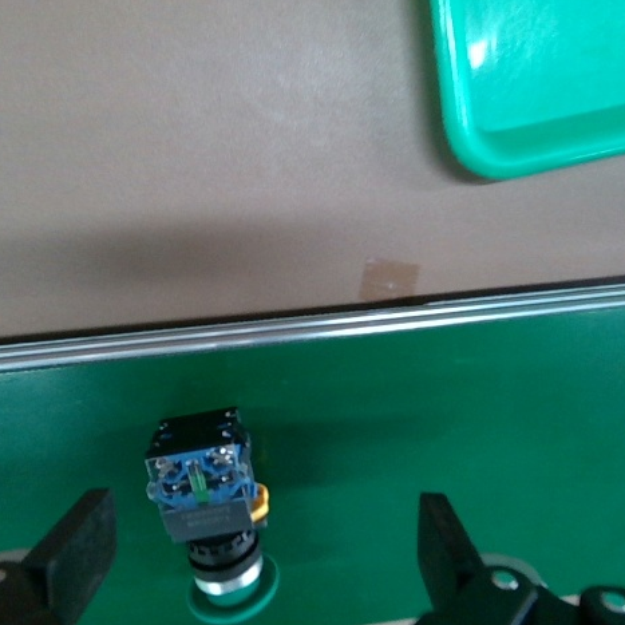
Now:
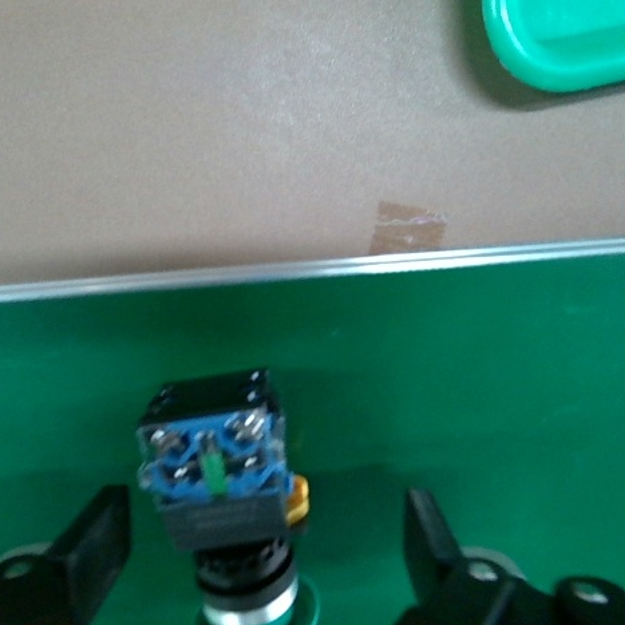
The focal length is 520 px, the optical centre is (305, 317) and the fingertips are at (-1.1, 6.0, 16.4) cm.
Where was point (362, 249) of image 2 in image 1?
[352, 293]
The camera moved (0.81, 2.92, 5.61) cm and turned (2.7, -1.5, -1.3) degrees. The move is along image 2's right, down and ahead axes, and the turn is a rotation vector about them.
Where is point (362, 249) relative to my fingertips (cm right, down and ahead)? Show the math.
Same point in image 1: (352, 293)
Lens distortion: small
Without the rotation = (352, 293) rotated by (-2.7, 1.5, 1.3) degrees = (366, 319)
Disparity in y = 319 − 249 = 70 px
Pixels from centre = 319 − 317 = 2 px
Depth = (focal length × move down − pixels from centre × move ahead) / disparity = (520 × 2.92 − 2 × 5.61) / 70 = (1518.4 − 11.22) / 70 = 1507.18 / 70 = 21.5 cm
Right of the camera = (x − centre x) × depth / focal length = (362 − 305) × 21.5 / 520 = 2.4 cm
Down from the camera = (y − centre y) × depth / focal length = (249 − 317) × 21.5 / 520 = -2.8 cm
Offset = (right, down, depth) − fingertips = (2.4, -2.8, 21.5) − (-1.1, 6.0, 16.4) = (3.5, -8.8, 5.1) cm
Between the fingers? no
